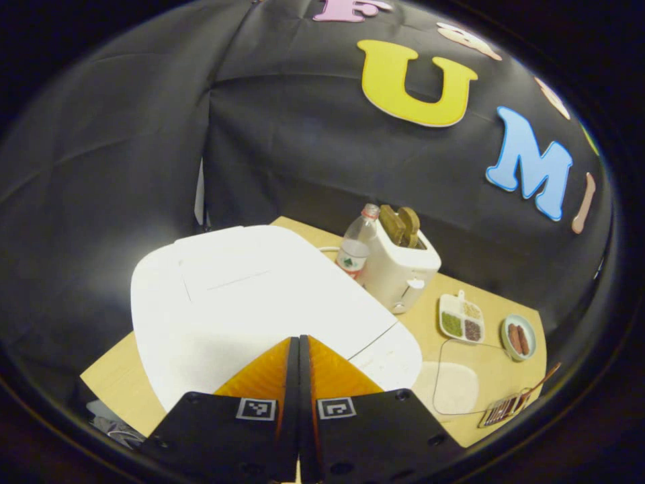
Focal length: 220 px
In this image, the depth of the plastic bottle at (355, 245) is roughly 17.3 inches.
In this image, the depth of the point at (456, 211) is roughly 21.9 inches.
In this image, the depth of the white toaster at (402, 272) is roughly 15.9 inches.
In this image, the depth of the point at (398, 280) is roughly 16.4 inches.
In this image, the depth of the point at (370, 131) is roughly 20.1 inches.
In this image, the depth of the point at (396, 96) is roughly 16.9 inches.
